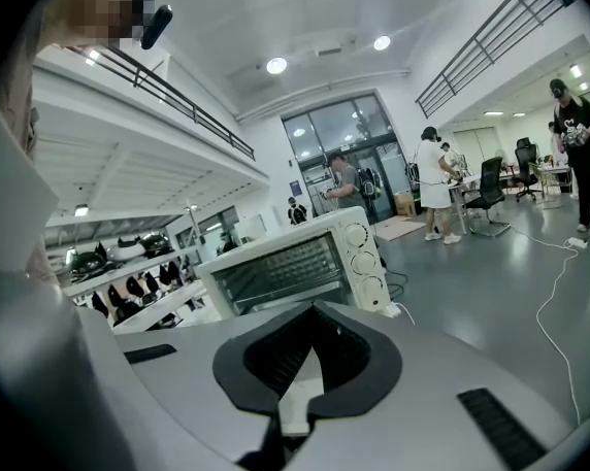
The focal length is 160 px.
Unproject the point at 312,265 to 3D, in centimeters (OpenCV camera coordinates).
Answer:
(6.3, 11.2, 57.5)

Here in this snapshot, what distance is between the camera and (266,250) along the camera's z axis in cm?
33.4

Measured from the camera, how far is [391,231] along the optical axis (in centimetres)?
310.1

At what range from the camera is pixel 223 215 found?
4.89 m

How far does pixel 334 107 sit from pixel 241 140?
119.44 inches

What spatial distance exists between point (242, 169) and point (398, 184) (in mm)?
4244

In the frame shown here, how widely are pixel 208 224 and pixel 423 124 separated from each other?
24.592ft

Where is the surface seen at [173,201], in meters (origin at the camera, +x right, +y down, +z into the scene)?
(-2.911, -0.774, 3.263)

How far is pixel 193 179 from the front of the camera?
9.581 feet

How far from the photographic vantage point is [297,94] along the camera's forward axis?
3.55 m

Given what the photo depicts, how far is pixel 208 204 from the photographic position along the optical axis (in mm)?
4764

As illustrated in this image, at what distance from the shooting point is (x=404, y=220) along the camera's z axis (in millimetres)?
3451

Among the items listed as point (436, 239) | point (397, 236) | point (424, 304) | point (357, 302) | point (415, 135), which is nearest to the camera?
point (357, 302)

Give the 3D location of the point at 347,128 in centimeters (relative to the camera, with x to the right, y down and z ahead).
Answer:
(151.3, -327.1, 397.4)

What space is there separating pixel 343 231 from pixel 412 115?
221.56 inches

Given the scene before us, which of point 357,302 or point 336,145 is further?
point 336,145

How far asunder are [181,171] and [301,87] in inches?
156.18

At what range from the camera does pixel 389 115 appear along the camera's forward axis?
3.42m

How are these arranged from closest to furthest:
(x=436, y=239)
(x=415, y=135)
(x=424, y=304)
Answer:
(x=424, y=304)
(x=436, y=239)
(x=415, y=135)

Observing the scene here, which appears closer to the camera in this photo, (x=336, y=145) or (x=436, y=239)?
(x=436, y=239)

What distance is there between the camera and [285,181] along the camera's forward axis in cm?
437.8

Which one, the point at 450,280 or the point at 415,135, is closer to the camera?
the point at 450,280

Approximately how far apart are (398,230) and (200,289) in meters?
3.60
